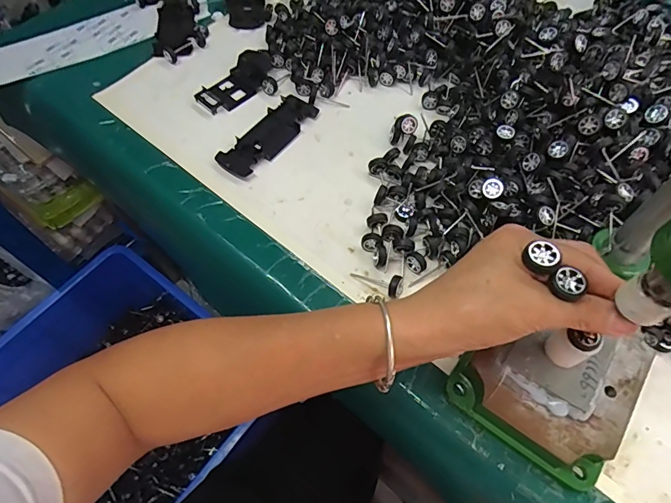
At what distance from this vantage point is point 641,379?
316 millimetres

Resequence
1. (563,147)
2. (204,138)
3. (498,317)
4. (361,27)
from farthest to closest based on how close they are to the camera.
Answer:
(361,27) > (204,138) > (563,147) > (498,317)

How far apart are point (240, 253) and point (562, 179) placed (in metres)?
0.300

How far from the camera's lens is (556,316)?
0.790 feet

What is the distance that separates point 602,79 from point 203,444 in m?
0.904

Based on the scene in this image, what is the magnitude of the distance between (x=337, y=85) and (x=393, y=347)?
36.1cm

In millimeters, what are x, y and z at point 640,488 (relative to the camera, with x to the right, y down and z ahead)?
(217, 168, 309)

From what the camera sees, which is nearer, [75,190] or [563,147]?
[563,147]

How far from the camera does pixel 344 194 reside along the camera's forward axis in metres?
0.438

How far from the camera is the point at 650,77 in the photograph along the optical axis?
0.400 m

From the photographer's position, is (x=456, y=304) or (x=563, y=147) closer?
(x=456, y=304)

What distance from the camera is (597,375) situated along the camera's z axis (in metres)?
0.309

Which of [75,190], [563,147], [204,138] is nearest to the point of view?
[563,147]

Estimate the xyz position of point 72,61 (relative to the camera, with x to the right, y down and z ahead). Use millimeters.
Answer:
(-330, -238, 545)

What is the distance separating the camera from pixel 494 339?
0.246m

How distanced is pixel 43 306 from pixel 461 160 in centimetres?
84.7

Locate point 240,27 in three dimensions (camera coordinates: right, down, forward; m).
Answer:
(-0.125, -0.296, 0.576)

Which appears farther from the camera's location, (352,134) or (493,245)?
(352,134)

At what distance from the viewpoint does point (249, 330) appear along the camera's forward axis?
28.0cm

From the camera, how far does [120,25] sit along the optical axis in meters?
0.580

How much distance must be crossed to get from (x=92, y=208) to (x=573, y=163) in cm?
83.3

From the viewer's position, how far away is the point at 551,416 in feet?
1.003

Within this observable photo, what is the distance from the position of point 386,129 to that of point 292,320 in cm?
28.3
